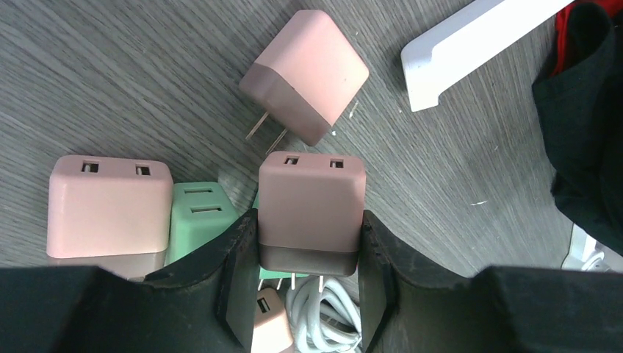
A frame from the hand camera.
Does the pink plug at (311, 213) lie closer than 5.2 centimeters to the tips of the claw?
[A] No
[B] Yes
[B]
